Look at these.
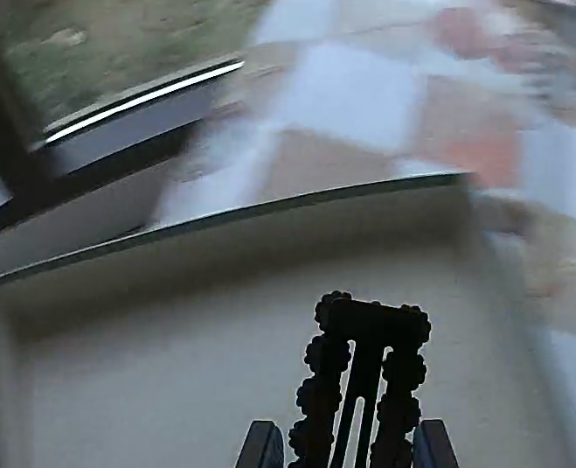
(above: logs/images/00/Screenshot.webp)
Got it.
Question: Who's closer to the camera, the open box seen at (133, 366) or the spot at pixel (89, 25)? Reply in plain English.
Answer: Closer: the open box seen at (133, 366)

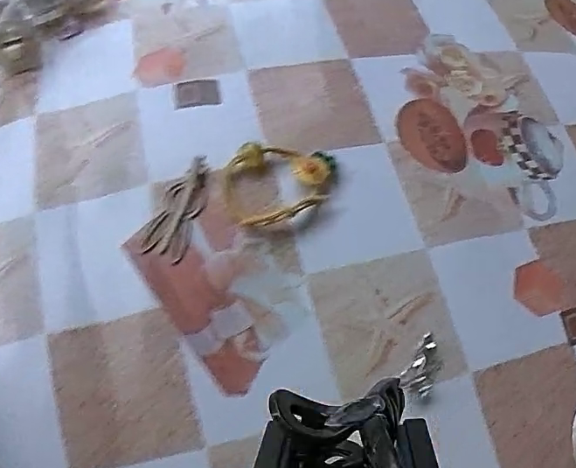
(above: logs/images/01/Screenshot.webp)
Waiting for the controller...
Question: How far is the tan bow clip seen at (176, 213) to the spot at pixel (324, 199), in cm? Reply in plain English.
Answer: I get 7.4 cm.

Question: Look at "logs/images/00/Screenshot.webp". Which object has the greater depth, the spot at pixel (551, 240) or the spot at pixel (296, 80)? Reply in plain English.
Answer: The more distant is the spot at pixel (296, 80).

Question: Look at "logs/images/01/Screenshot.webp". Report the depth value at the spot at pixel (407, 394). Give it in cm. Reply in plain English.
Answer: Depth: 23.6 cm.

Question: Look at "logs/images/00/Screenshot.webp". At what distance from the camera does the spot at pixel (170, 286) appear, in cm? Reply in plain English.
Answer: Estimated at 22.7 cm.

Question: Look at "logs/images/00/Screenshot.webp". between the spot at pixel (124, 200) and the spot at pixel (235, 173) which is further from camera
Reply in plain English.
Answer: The spot at pixel (124, 200) is more distant.

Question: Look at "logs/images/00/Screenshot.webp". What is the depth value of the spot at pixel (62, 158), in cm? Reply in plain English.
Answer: Somewhere near 75.1 cm.

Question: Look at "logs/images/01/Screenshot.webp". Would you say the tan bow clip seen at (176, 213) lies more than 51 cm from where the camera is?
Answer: No

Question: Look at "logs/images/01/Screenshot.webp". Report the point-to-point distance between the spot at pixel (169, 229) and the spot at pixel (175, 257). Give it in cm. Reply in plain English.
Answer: roughly 1.5 cm

